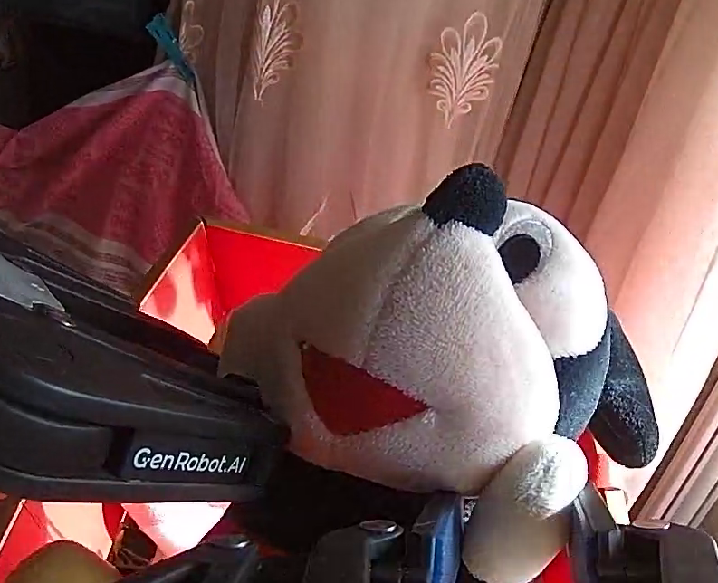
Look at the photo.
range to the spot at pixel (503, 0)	520 millimeters
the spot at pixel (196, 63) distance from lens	594 millimeters
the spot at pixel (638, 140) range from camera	542 millimeters
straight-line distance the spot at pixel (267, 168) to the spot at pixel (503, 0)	252 millimeters
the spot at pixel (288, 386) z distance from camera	146 millimeters
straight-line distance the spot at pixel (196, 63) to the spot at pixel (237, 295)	266 millimeters
